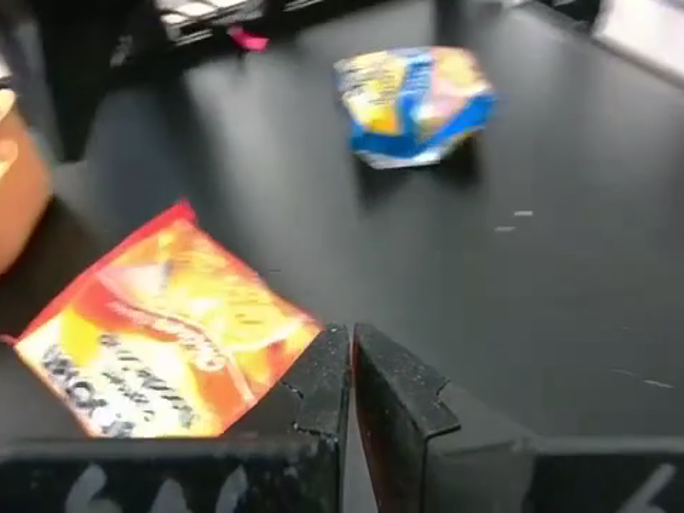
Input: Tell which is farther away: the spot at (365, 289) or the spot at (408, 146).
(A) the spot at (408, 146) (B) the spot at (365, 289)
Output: (A) the spot at (408, 146)
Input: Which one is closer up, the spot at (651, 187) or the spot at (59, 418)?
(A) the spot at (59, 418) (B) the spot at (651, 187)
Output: (A) the spot at (59, 418)
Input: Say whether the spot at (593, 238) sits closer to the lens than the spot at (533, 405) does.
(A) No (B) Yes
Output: (A) No
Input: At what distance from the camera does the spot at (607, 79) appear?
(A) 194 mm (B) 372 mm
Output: (B) 372 mm
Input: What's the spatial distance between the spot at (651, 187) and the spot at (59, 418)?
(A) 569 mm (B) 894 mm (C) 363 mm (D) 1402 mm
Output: (C) 363 mm
